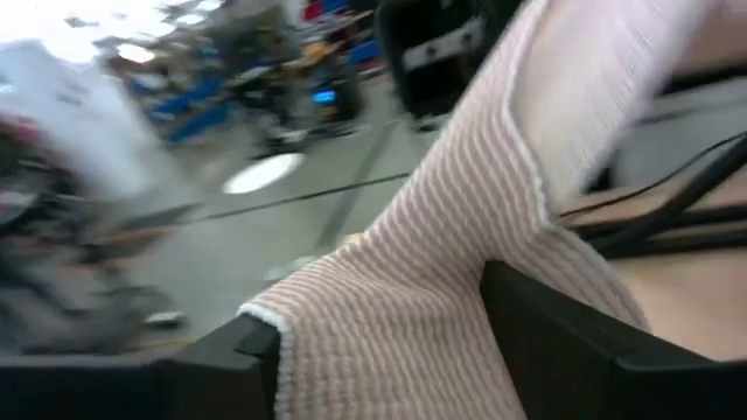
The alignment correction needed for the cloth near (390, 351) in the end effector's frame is 0.7 cm to the left and 0.6 cm down.
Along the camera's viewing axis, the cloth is 8.9 cm out.
